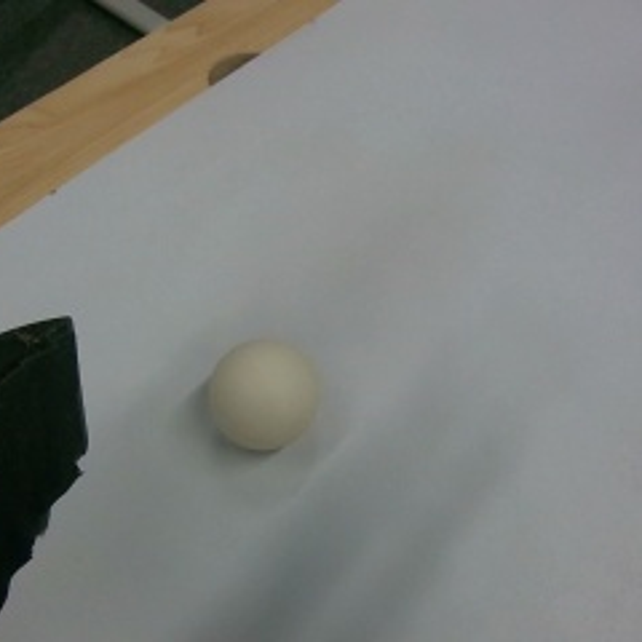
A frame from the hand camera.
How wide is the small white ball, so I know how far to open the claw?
38 mm
